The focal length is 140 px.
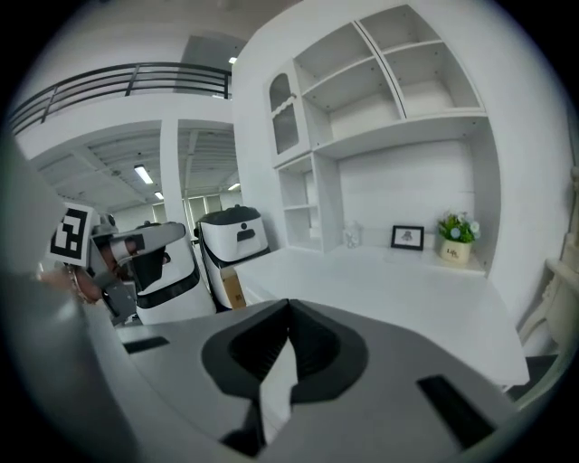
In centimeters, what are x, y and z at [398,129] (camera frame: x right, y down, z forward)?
(37.6, -36.7, 33.8)

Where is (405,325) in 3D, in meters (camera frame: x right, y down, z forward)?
(0.239, 0.195, 0.203)

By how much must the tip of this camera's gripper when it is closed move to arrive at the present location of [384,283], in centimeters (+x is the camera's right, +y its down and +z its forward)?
(28.8, 10.2, 25.1)

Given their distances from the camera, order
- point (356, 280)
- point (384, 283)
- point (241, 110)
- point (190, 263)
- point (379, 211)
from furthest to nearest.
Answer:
point (241, 110) > point (190, 263) > point (379, 211) > point (356, 280) > point (384, 283)

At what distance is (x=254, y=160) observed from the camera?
1341mm

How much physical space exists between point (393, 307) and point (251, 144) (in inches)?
68.08

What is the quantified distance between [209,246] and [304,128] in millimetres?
1043

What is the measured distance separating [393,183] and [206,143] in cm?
303.9

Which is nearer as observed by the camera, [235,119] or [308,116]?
[308,116]

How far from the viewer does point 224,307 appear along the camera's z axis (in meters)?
1.12

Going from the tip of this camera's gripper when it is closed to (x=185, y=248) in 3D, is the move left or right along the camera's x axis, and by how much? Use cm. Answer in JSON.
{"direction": "left", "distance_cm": 76.5}

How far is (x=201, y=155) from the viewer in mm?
2506

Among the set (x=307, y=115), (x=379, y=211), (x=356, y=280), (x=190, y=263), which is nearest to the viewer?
(x=356, y=280)

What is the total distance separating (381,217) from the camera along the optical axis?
640 millimetres

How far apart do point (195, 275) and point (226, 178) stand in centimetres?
477.7

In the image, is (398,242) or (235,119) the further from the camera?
(235,119)

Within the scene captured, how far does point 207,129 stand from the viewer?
4.892ft

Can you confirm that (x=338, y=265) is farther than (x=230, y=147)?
No

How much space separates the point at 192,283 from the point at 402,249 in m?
1.30

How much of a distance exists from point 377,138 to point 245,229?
3.379 ft

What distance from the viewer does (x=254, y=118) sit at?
1167 millimetres

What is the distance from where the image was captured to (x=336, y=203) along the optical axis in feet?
2.37

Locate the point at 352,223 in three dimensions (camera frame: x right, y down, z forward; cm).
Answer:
(32.3, -4.9, 69.7)

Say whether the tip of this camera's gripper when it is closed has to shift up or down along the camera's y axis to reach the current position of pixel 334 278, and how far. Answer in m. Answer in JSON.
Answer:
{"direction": "down", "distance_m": 0.104}

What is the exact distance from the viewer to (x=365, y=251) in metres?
0.62

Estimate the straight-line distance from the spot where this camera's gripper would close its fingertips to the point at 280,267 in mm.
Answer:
507

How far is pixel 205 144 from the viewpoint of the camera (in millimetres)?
2110
